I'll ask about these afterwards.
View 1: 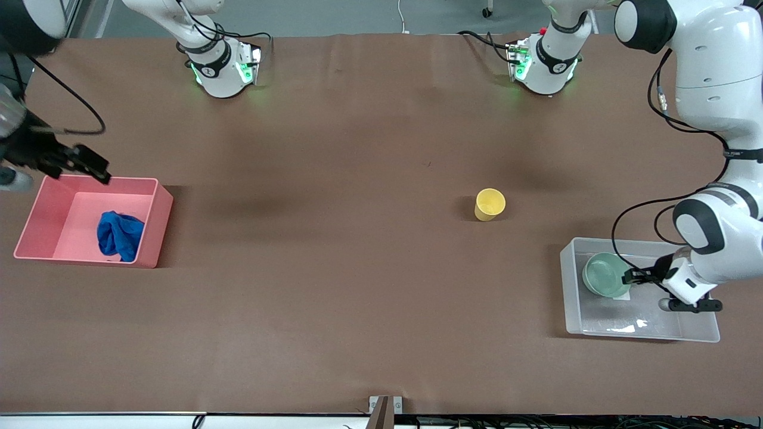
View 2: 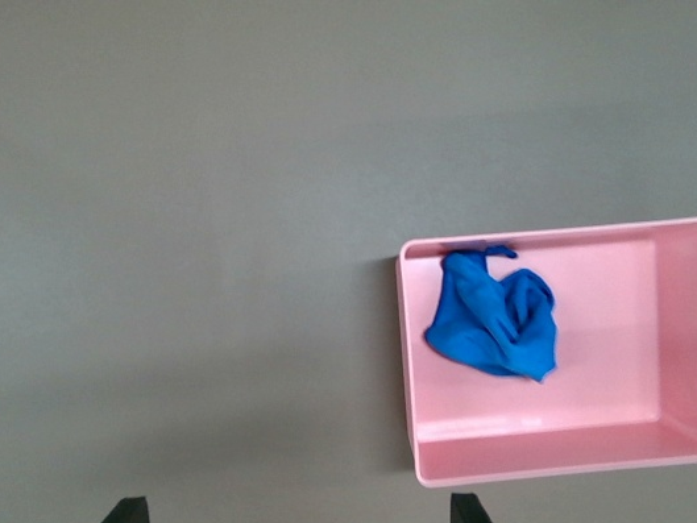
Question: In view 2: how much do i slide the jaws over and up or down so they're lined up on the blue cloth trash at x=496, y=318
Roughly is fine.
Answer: right 18 cm, then up 2 cm

